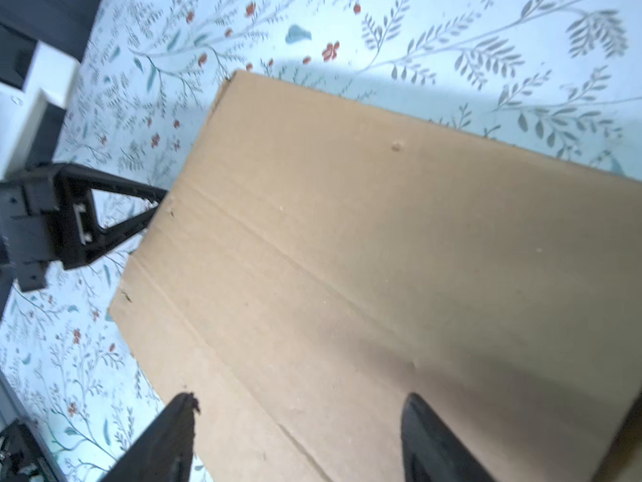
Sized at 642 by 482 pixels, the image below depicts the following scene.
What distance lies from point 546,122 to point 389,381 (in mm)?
160

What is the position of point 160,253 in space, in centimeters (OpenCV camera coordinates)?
(-12.2, 0.9, 23.5)

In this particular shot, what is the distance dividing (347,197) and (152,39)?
0.409 metres

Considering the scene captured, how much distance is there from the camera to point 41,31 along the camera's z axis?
48.8cm

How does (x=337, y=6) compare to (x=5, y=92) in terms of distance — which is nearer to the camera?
(x=5, y=92)

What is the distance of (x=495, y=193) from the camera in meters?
0.145

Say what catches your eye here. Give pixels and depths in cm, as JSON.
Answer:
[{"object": "lid", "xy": [377, 271], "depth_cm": 16.2}]

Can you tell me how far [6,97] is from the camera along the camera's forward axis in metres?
0.186

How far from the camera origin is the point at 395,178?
167 millimetres

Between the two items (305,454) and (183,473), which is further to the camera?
(305,454)

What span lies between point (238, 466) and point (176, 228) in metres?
0.149

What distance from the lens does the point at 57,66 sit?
18.8 cm

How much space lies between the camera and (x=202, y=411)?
0.193 m

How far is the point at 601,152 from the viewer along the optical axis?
17.5 cm

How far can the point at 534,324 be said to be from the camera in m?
0.131

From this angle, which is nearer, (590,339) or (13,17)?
(590,339)

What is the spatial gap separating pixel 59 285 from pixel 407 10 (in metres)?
0.518

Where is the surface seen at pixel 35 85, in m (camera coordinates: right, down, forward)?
(-0.179, -0.091, 0.185)
